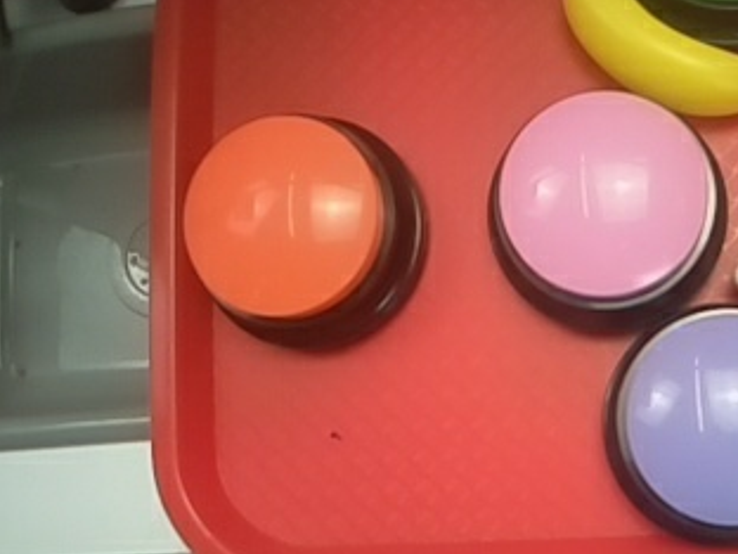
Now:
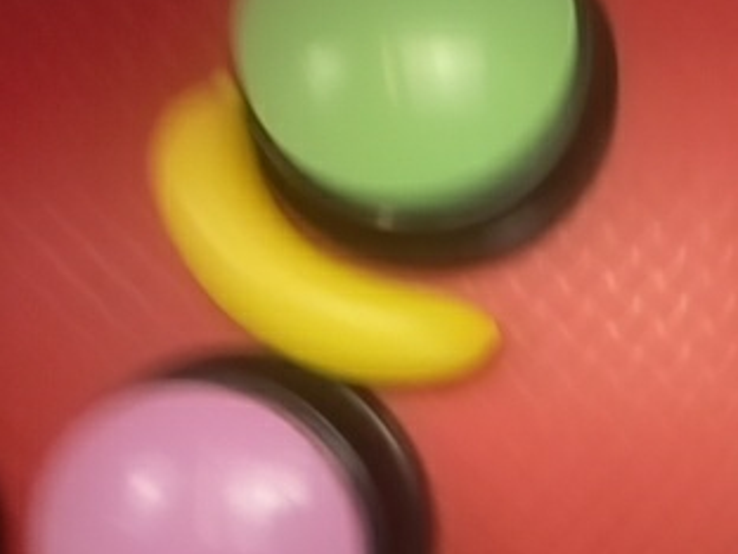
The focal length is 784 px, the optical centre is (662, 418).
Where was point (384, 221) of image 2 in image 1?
[721, 7]
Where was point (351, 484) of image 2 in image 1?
[698, 158]
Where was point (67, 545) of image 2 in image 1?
[522, 193]
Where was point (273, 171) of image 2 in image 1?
out of view
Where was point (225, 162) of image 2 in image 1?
out of view
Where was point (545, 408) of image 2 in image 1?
out of view
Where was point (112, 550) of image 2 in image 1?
[553, 194]
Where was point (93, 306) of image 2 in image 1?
[499, 85]
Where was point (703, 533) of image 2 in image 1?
out of view
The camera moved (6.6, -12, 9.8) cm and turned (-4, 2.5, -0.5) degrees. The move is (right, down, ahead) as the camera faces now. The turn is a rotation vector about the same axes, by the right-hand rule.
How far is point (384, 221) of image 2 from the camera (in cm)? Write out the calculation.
Match in image 1: (721, 7)
Lens distortion: too large to triangulate
Estimated depth: about 16.0 cm
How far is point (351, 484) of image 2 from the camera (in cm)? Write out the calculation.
Match in image 1: (698, 158)
Lens distortion: small
Without the rotation = (698, 158) rotated by (4, -2.5, 0.5) degrees = (667, 96)
Shift in y = 96 - 484 = -388 px
Pixels from centre = 96 - 418 = -322 px
Depth = (focal length * move down - pixels from centre * move ahead) / shift = (784 * (-12) - (-322) * 9.8) / (-388) = (-9408 - (-3155.6)) / (-388) = -6252.4 / (-388) = 16.1 cm
